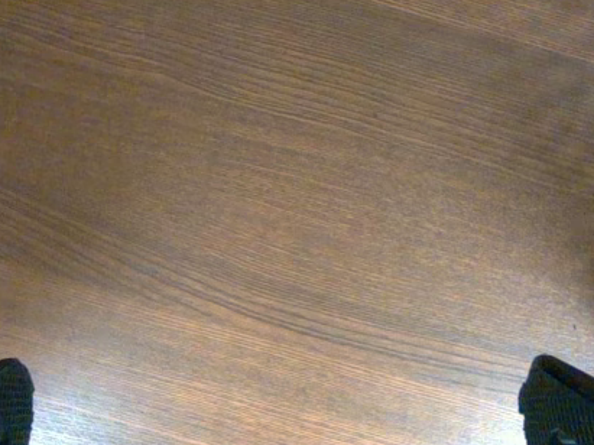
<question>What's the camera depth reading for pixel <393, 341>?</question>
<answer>Around 368 millimeters.</answer>
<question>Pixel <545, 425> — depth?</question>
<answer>Around 74 millimeters.</answer>
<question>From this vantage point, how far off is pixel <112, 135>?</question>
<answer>Around 371 millimeters.</answer>
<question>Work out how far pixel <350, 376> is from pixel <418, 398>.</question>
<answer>Around 56 millimeters.</answer>
